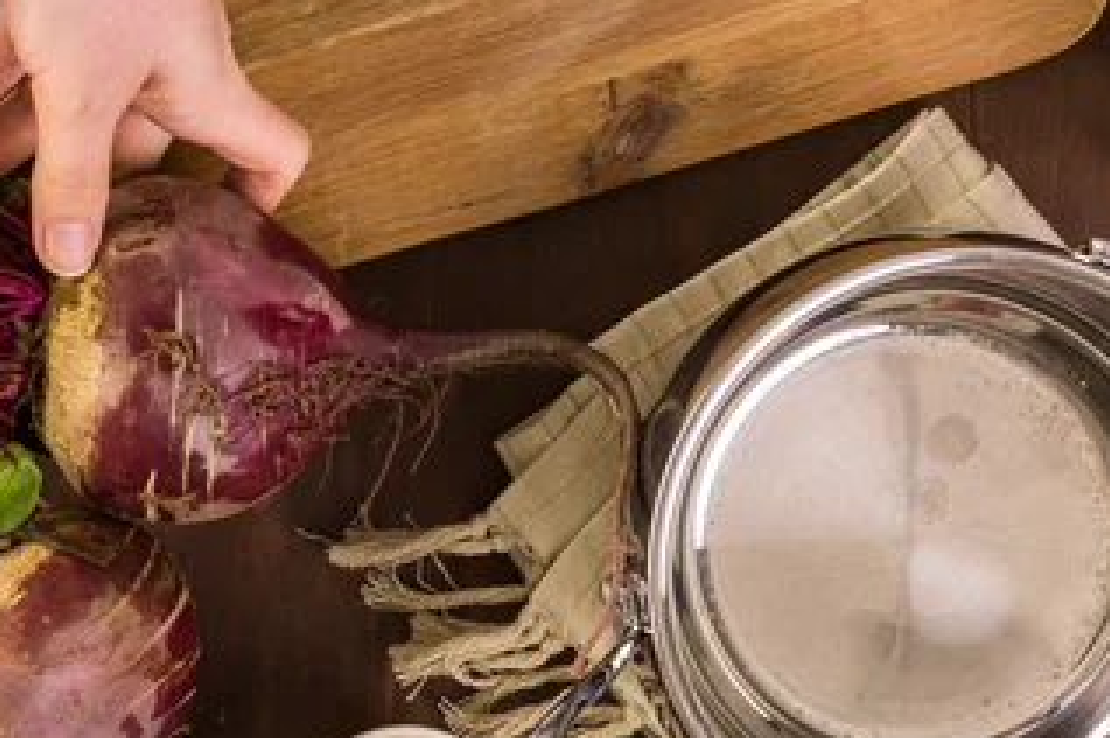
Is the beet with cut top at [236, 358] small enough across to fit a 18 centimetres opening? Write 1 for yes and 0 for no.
1
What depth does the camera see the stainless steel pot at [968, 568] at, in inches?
31.8 inches
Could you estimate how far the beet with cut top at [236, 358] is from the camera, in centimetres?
76.6 centimetres
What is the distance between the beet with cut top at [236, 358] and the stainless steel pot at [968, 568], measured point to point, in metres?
0.220 metres
